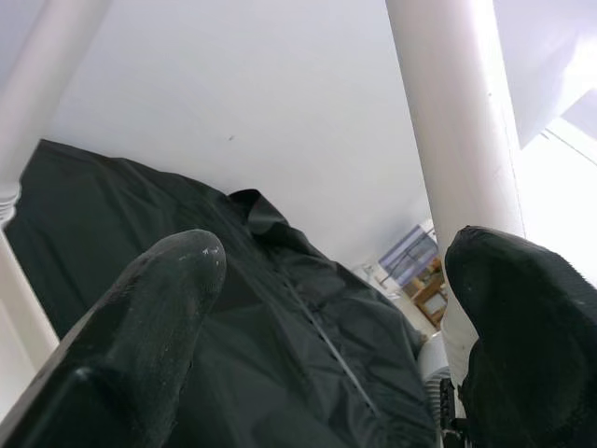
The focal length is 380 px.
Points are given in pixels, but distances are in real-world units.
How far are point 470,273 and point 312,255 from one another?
0.78 metres

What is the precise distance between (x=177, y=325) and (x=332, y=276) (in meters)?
0.79

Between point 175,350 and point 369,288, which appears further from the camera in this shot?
point 369,288

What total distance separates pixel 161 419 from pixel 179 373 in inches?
0.42

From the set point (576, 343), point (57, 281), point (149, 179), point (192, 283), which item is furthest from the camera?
point (149, 179)

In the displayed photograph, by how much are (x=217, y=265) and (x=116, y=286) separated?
34mm

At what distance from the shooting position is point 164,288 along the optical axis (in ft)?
0.23

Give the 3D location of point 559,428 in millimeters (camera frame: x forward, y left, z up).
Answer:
(63, -43, -35)

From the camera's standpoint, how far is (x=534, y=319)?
0.228 feet

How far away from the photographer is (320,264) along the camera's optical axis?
33.76 inches

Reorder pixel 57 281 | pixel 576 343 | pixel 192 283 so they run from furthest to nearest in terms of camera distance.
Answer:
pixel 57 281 > pixel 192 283 > pixel 576 343

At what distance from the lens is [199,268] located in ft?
0.28

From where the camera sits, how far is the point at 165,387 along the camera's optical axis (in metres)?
0.07

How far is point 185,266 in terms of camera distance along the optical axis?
8.0 cm

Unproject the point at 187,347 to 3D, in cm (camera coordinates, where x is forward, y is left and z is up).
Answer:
(8.4, 2.5, -2.8)

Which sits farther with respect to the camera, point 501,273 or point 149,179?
point 149,179

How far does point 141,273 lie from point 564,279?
7.5cm

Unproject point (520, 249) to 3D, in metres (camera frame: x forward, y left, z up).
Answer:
(0.076, -0.044, -0.005)

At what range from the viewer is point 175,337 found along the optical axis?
74mm

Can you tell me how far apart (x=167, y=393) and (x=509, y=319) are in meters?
0.07

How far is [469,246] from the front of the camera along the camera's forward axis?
0.306 feet

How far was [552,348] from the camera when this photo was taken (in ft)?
0.21

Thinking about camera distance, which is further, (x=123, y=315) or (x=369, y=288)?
(x=369, y=288)
